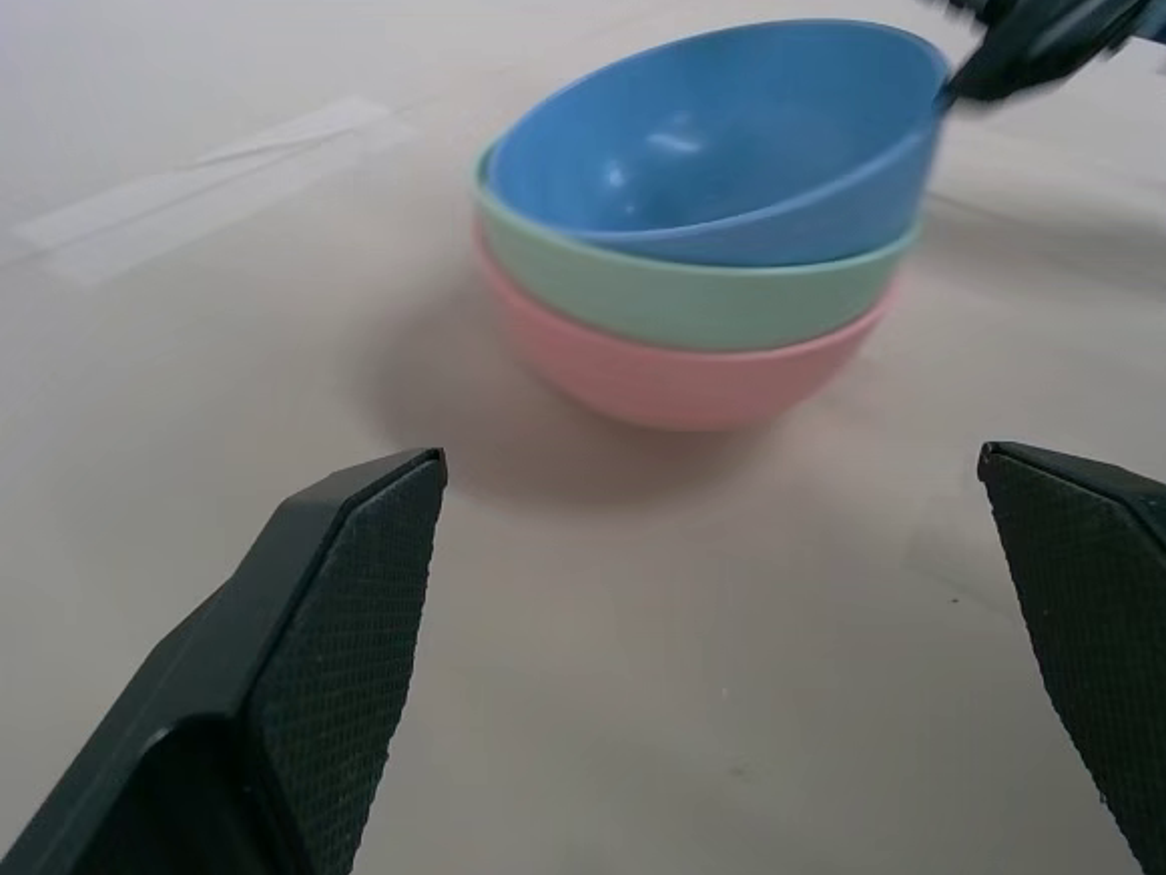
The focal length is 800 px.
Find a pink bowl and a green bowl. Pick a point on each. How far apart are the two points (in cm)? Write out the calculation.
Pink bowl: pixel (639, 384), depth ≈ 20.8 cm
Green bowl: pixel (645, 300), depth ≈ 18.9 cm
Difference across the image ≈ 2.0 cm
Depth difference = 20.8 - 18.9 = 1.9 cm
Straight-line distance = √(difference across the image² + depth difference²) = √(2.0² + 1.9²) = 2.8 cm
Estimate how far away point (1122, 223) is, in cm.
37.8
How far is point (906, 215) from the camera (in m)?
0.208
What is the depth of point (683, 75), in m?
0.270
